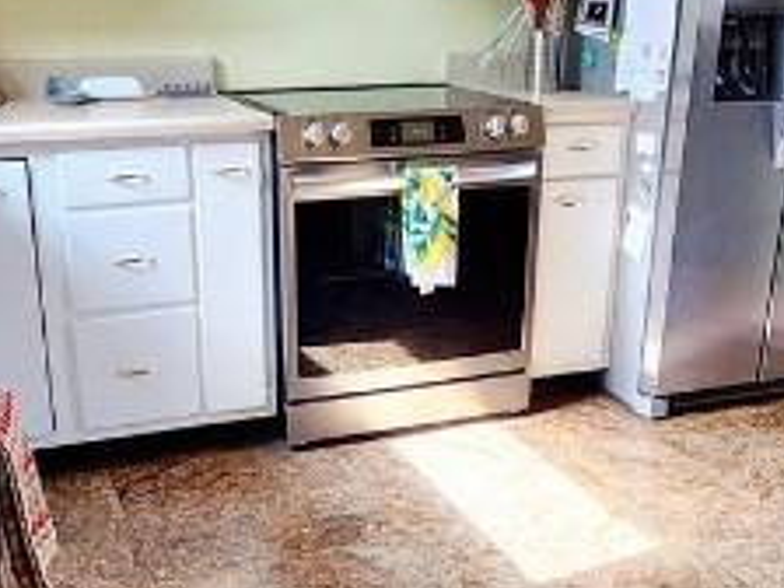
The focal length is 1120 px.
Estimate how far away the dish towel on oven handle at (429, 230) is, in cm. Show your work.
Edge pixels: (429, 165), (429, 295)
Real size ~ 34.6 cm
Apparent size = 295 - 165 = 130 px
Depth = focal length * real size / apparent size = 1120 * 34.6 / 130 = 298.1 cm
